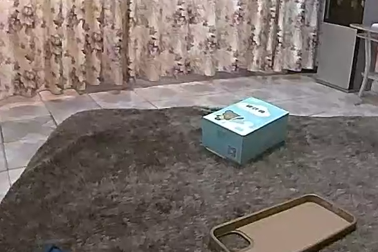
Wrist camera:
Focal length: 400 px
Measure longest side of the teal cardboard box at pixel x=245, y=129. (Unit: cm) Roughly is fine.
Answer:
13
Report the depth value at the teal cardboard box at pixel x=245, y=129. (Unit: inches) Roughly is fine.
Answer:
20
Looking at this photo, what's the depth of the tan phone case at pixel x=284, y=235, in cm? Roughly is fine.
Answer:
38
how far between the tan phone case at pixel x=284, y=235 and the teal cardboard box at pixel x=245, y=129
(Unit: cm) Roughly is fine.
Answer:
17
